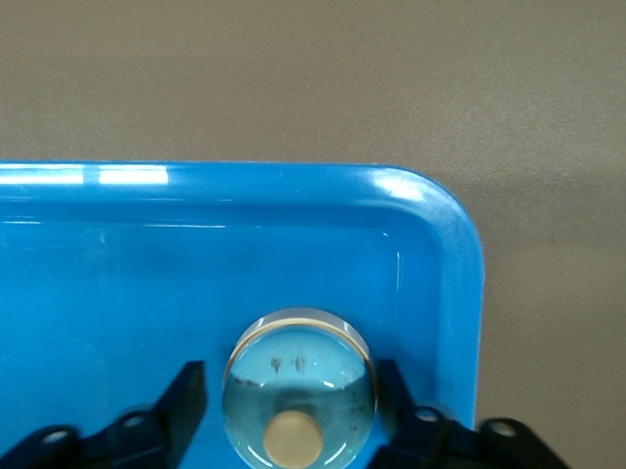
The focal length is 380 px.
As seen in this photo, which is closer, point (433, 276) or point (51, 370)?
point (433, 276)

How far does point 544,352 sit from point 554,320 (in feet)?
0.047

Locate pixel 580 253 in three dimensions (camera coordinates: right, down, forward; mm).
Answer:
(111, 7, 158)

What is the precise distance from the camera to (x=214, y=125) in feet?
0.519

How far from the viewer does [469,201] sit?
0.157 meters

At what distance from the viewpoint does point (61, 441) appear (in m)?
0.099

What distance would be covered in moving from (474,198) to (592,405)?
0.348ft

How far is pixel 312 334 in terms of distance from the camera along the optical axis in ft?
0.463

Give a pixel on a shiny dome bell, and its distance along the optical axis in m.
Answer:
(298, 381), 0.129 m

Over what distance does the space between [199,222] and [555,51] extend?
0.524 ft

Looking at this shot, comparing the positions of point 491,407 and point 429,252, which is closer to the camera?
point 429,252

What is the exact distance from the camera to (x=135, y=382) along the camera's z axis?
0.557 ft

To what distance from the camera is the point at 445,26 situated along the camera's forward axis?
0.150 m

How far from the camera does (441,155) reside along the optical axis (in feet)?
0.511

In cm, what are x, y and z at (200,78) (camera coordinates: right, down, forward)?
(-4.8, -6.5, 15.6)

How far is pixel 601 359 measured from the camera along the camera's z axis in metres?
0.162

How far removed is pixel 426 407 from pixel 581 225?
10.5 cm

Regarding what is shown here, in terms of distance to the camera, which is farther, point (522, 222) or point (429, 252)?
point (522, 222)
